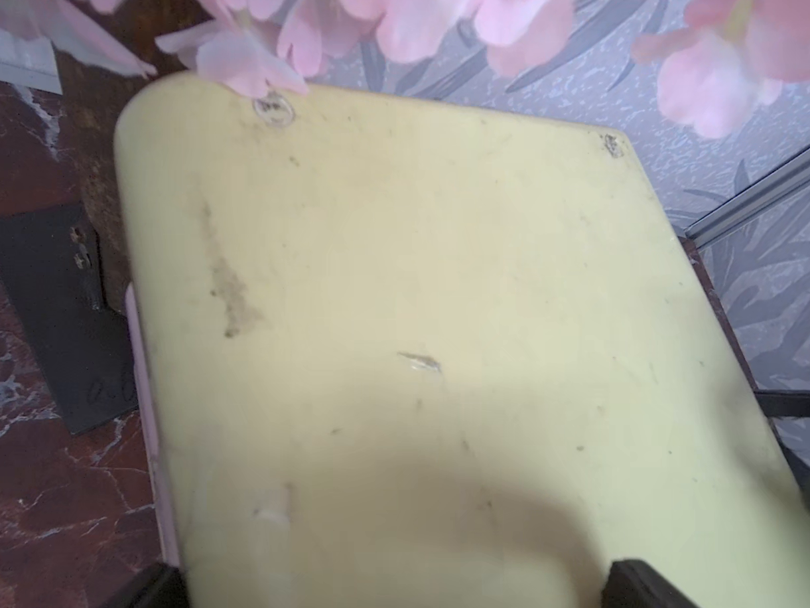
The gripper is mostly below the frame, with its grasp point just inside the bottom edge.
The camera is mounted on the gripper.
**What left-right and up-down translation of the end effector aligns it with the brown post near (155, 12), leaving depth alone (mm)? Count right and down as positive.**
(-54, -103)

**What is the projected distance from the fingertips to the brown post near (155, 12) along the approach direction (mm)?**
58

